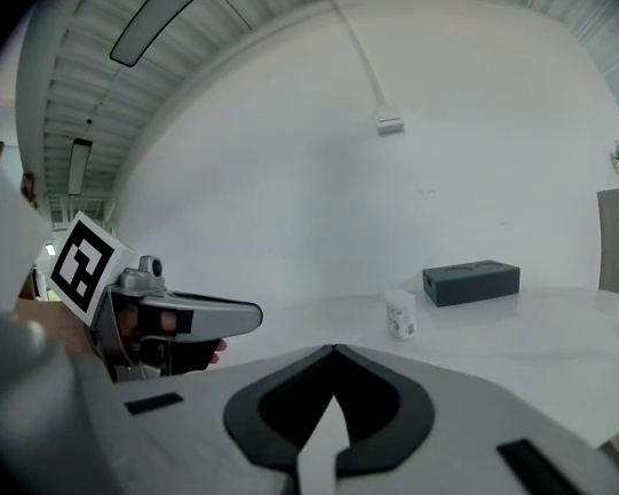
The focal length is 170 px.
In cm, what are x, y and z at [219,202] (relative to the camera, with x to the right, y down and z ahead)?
(-42.6, -21.0, 77.2)

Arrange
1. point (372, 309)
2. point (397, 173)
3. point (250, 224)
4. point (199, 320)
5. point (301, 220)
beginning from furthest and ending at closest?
point (250, 224) → point (301, 220) → point (397, 173) → point (372, 309) → point (199, 320)

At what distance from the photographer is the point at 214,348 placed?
0.15 metres

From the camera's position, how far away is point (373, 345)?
0.28 metres

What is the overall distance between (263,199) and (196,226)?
0.46 m

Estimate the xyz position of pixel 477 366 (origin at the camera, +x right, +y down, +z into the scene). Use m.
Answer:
(0.230, 0.166, 0.141)

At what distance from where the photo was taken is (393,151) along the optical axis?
1.582 ft

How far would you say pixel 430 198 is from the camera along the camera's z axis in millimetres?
451

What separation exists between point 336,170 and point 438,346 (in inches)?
22.22

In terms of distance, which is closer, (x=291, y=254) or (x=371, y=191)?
(x=371, y=191)

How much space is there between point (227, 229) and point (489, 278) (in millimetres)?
950

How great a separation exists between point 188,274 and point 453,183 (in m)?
1.32

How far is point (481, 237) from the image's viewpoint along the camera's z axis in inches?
15.45

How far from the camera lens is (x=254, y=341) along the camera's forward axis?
40.1 centimetres

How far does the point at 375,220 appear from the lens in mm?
523

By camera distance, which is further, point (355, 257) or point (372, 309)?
point (355, 257)

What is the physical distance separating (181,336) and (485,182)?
2.491ft

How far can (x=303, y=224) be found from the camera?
61.8 centimetres

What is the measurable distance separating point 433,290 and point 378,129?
1.726 ft

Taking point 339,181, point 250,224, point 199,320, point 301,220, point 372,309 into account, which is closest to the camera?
point 199,320

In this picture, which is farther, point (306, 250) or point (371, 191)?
point (306, 250)

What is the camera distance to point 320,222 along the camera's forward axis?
0.59 m

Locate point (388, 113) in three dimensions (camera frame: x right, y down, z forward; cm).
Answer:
(23.5, -43.0, 43.6)
